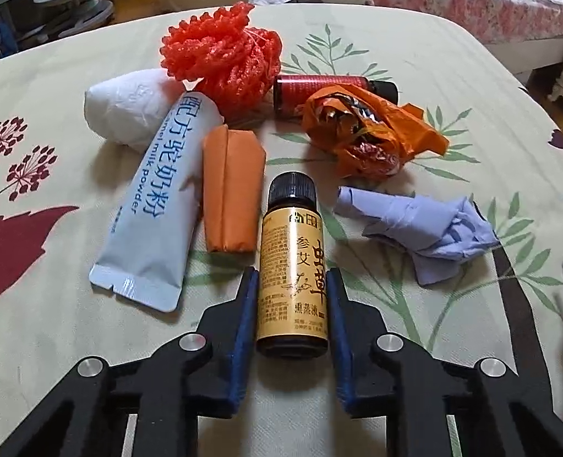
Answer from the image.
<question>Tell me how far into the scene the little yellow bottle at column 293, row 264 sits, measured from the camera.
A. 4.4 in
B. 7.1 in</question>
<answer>A</answer>
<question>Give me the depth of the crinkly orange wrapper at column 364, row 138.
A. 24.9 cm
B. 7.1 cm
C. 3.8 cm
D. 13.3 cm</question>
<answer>D</answer>
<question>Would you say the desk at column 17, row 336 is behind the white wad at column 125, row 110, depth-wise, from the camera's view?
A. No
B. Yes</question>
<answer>A</answer>
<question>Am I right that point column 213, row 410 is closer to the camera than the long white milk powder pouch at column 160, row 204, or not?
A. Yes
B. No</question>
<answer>A</answer>
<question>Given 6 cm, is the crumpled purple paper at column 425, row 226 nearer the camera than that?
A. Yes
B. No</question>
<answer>B</answer>
